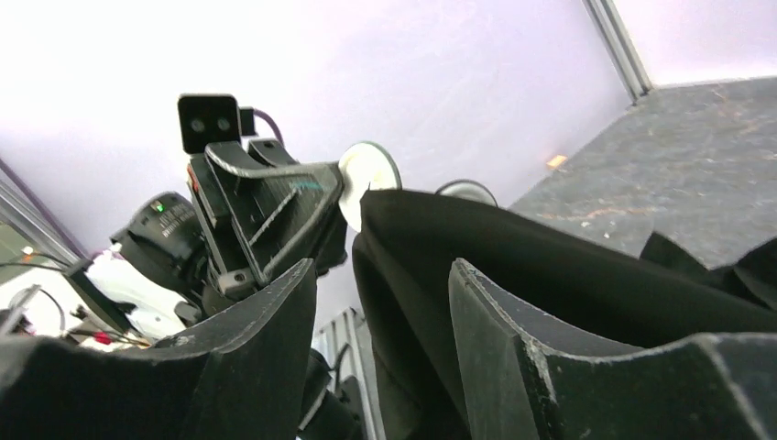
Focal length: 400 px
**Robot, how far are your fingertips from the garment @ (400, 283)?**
That's about 1.3 cm.

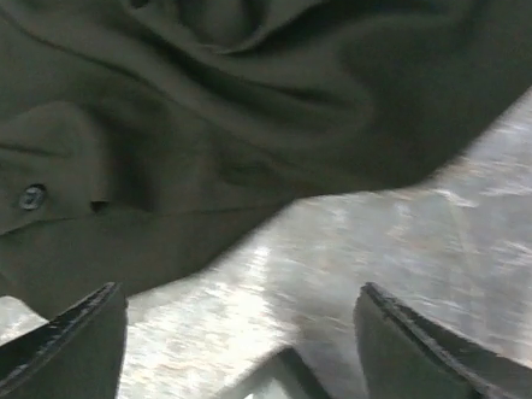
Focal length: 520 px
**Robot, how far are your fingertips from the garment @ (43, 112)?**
That's about 12.4 cm.

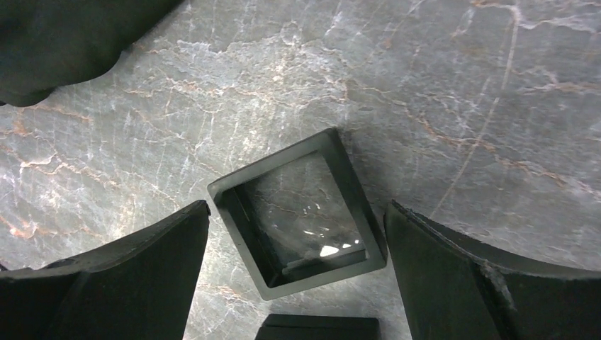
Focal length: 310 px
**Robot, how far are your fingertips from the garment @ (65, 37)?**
That's about 14.7 cm.

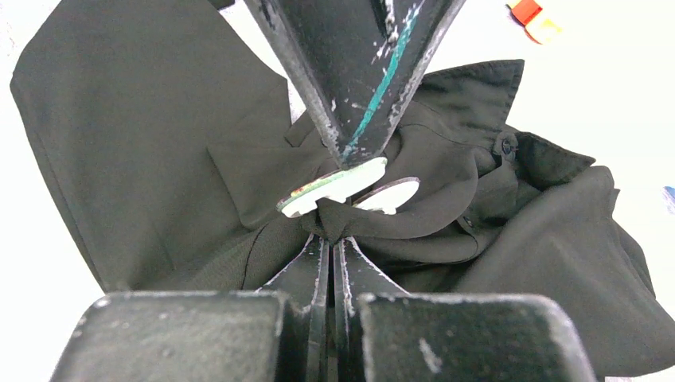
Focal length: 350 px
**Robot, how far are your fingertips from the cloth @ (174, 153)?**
That's about 16.3 cm.

